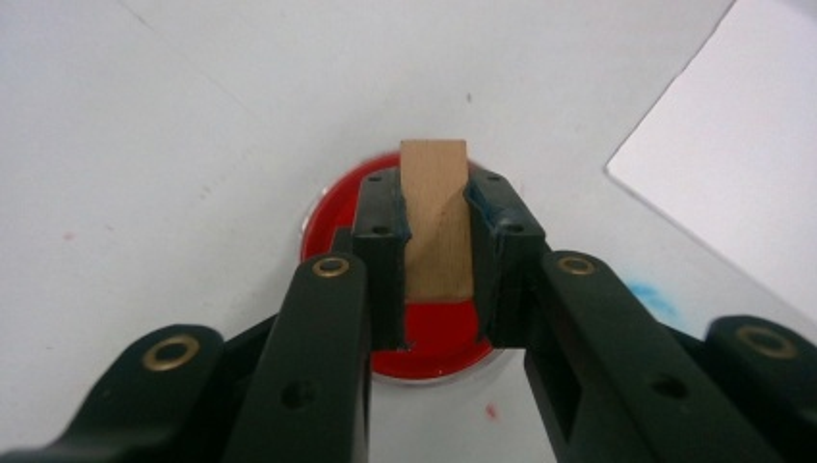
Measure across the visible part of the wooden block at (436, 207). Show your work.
Actual size ≈ 4.0 cm
Edges: (433, 138), (440, 300)
Size in pixels = √((440 − 433)² + (300 − 138)²) = 162 px
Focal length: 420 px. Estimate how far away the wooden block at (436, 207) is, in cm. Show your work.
Distance = focal length × actual size ÷ size in pixels = 420 × 4.0 ÷ 162 = 10.4 cm
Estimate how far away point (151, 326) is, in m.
0.149
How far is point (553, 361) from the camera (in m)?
0.077
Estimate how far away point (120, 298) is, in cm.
15.2
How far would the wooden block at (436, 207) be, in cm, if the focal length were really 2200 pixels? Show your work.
Distance = focal length × actual size ÷ size in pixels = 2200 × 4.0 ÷ 162 = 54.3 cm
